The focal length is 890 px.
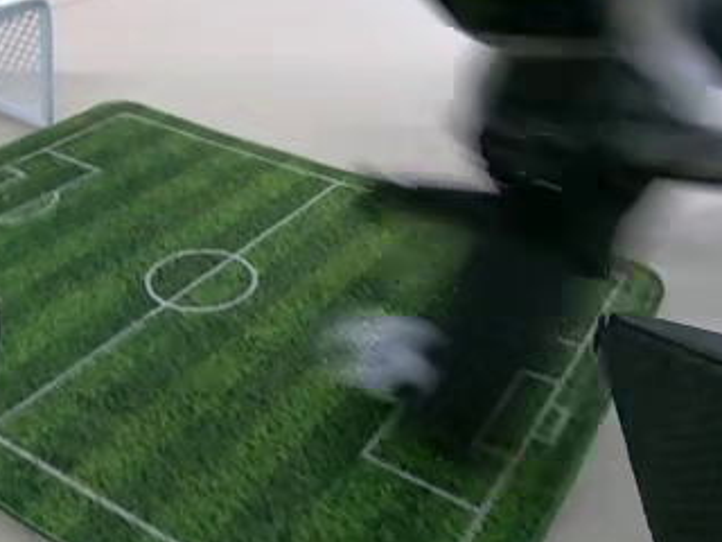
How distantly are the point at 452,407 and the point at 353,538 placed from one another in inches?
1.86

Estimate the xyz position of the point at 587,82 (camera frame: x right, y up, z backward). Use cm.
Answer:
(5.1, 4.4, -21.4)

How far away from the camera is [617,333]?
102 mm

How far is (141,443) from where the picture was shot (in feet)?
0.656

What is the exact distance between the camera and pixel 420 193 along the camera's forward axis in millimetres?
248

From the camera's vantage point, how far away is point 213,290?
26.0cm

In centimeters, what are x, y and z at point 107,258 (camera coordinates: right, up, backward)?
(-7.9, 0.4, -26.9)

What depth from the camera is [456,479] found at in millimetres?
204

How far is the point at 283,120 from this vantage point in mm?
384

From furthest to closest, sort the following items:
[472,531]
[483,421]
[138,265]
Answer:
[138,265] > [483,421] > [472,531]

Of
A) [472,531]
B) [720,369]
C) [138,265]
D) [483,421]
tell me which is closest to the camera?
[720,369]

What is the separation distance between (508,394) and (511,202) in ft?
0.155

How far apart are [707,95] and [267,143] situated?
0.592 feet

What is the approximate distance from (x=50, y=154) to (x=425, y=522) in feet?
0.703

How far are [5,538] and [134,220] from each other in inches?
5.49

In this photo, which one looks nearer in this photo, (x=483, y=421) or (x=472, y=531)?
(x=472, y=531)

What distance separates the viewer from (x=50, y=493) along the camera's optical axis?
0.600ft

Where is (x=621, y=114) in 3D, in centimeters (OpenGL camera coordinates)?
(5.9, 3.6, -21.3)

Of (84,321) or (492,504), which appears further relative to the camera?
(84,321)

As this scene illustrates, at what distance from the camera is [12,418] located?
20.1 centimetres

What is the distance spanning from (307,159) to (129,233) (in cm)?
9.0

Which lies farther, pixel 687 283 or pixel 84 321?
pixel 687 283

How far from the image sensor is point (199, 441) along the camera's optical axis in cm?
20.3
